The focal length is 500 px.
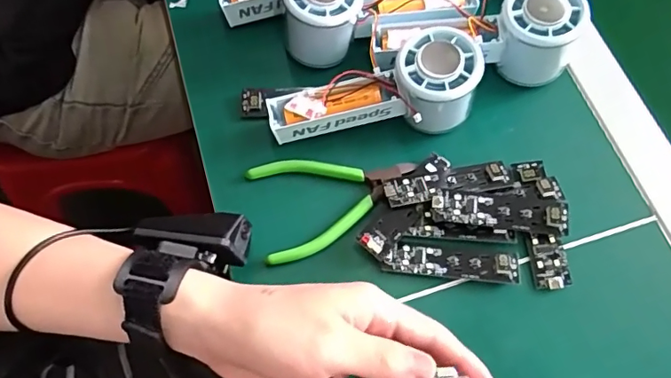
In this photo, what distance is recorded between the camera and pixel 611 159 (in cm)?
37.4

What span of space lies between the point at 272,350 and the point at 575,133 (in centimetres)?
27.9

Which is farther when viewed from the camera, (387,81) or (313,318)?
(387,81)

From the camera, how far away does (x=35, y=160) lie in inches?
27.45

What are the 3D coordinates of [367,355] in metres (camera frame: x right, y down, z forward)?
(0.015, 0.080, 0.242)

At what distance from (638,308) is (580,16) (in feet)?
0.67

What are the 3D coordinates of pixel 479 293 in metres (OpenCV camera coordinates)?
(0.097, 0.070, 0.336)

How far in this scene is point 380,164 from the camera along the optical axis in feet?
1.22

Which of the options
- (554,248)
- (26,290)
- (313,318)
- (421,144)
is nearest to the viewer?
(313,318)

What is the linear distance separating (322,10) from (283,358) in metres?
0.24

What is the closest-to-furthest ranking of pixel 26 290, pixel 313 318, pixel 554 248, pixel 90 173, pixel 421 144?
pixel 313 318, pixel 26 290, pixel 554 248, pixel 421 144, pixel 90 173

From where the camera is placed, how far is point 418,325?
0.885ft

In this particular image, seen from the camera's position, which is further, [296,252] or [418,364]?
[296,252]

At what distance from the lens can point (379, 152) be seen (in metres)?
0.38

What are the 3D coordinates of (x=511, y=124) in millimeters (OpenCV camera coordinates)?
(135, -49, 386)

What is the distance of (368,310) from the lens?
26.2 centimetres

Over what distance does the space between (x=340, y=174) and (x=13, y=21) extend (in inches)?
16.21

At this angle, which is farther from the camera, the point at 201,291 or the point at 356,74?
the point at 356,74

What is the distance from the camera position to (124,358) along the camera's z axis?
14.94 inches

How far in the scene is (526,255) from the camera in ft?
1.14

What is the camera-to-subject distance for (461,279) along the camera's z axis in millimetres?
339

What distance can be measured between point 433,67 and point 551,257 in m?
0.15

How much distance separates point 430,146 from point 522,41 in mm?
99
